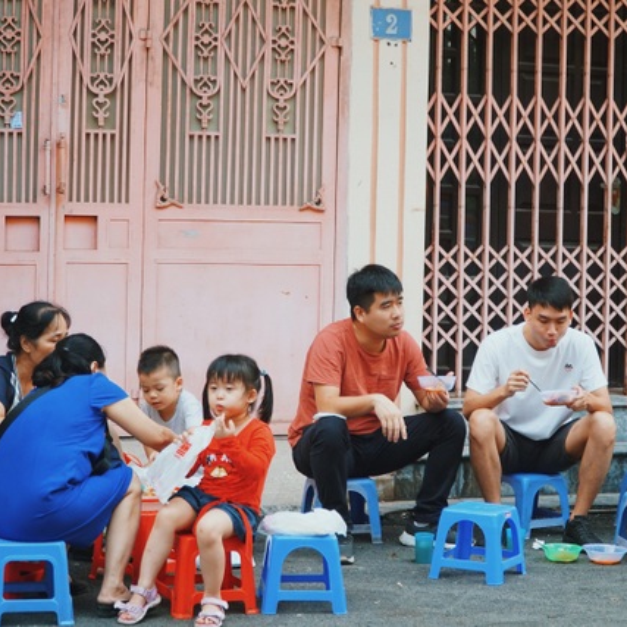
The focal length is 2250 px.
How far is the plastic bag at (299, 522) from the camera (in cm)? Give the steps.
Endpoints: (260, 523), (346, 523)
True size ≈ 33.0 cm
Size in the image = 346 − 260 = 86 px
Depth = focal length × true size ÷ size in the image = 2250 × 33.0 ÷ 86 = 863.4 cm
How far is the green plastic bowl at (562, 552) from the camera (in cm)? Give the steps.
Endpoints: (542, 549), (581, 552)
True size ≈ 17.8 cm
Size in the image = √((581 − 542)² + (552 − 549)²) = 39 px
Depth = focal length × true size ÷ size in the image = 2250 × 17.8 ÷ 39 = 1026.9 cm
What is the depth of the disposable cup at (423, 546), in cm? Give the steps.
Endpoints: (424, 531), (423, 564)
True size ≈ 14.4 cm
Size in the image = √((424 − 423)² + (564 − 531)²) = 33 px
Depth = focal length × true size ÷ size in the image = 2250 × 14.4 ÷ 33 = 981.8 cm
